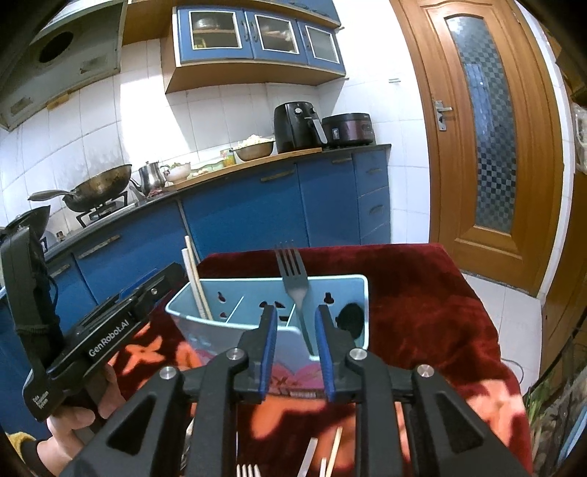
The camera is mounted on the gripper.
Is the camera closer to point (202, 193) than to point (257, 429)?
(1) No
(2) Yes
(1) No
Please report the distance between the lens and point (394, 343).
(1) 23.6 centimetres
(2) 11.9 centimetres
(1) 23.6 centimetres
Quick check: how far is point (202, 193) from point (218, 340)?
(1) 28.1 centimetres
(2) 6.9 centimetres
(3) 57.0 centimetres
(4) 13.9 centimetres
(3) 57.0 centimetres
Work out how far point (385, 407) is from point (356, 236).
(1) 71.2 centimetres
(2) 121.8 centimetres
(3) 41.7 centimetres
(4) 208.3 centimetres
(2) 121.8 centimetres
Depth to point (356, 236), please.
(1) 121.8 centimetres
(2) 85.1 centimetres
(1) 121.8 centimetres
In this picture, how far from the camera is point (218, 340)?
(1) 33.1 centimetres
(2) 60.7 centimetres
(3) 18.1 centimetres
(3) 18.1 centimetres
